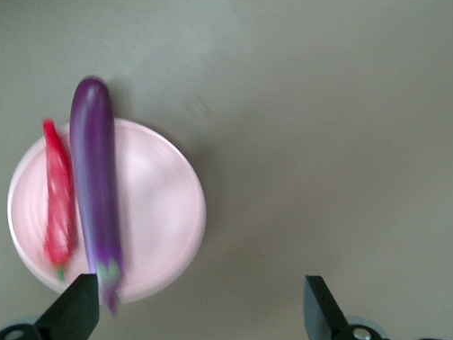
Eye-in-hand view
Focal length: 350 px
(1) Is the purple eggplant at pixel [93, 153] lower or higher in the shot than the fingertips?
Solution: higher
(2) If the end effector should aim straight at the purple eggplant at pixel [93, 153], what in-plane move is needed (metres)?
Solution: 0.115 m to the left / 0.045 m up
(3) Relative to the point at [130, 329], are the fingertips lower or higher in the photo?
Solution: higher
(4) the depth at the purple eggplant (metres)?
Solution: 0.329 m
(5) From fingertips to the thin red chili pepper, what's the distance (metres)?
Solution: 0.254 m
